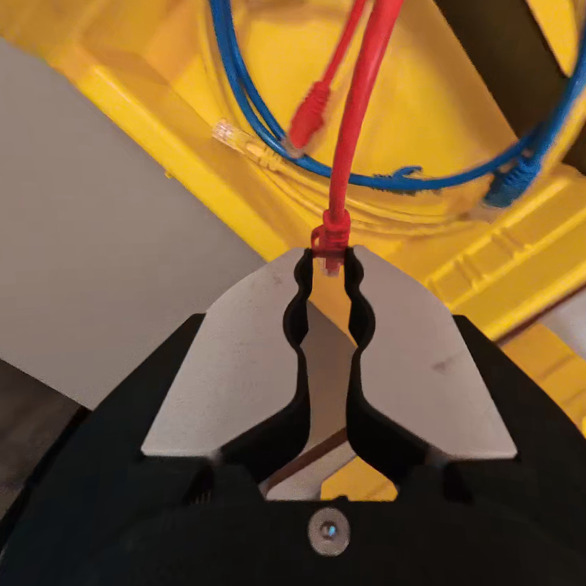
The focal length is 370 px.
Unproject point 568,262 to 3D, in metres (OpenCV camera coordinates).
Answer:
(0.117, -0.014, 0.143)

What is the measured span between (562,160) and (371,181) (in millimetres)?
97

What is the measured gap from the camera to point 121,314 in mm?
287

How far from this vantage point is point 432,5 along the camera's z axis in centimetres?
17.5

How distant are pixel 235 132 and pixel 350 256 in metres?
0.12

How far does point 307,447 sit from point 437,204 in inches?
9.81

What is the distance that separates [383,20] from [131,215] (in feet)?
0.70

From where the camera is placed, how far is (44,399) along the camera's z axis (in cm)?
145.3

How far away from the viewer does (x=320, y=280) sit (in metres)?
0.21

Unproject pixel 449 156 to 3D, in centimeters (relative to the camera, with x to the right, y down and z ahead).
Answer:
(9.7, -8.5, 21.1)

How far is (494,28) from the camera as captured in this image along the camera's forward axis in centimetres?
14.2

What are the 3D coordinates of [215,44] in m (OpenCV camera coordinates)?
(-0.038, -0.126, 0.183)

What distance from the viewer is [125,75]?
17.4 centimetres

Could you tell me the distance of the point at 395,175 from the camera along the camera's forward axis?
19.2 centimetres

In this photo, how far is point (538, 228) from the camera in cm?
16.3

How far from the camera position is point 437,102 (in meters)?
0.20
